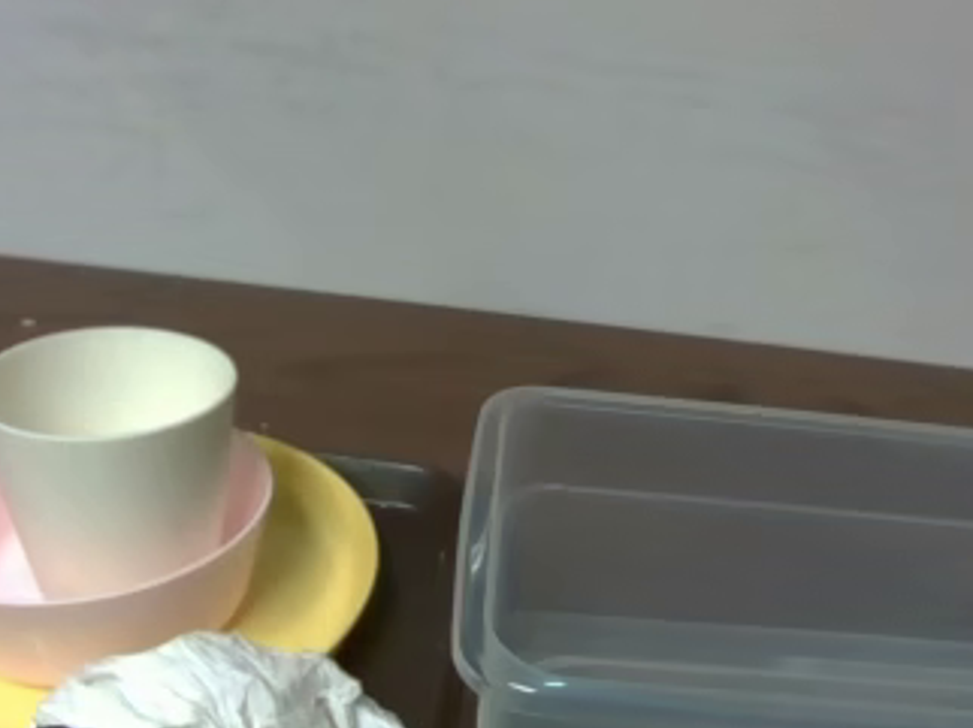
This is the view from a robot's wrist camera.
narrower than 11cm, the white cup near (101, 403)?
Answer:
Yep.
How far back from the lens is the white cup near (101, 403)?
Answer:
31.6cm.
